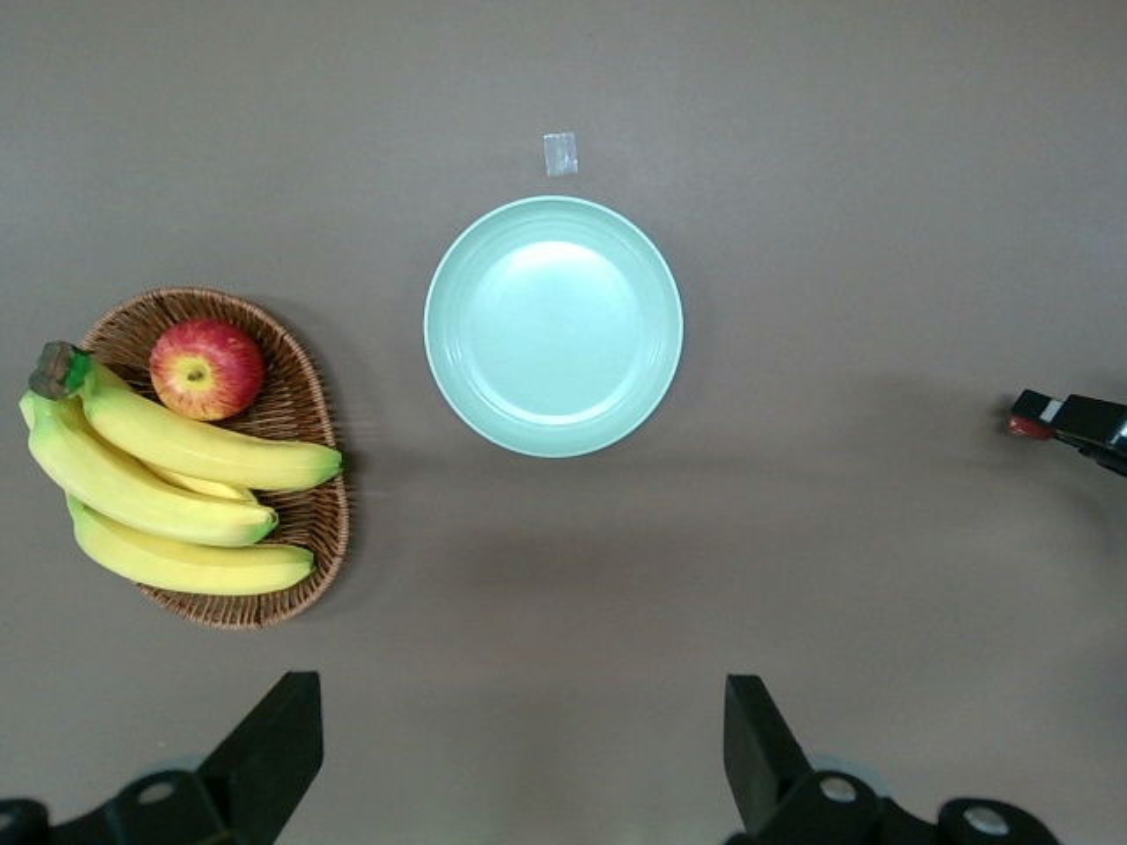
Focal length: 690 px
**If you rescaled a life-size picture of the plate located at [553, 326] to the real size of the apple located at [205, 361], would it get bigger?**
no

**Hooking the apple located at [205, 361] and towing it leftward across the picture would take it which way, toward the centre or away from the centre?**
away from the centre

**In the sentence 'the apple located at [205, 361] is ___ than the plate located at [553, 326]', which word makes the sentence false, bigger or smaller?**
bigger

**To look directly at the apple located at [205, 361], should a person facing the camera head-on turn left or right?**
right

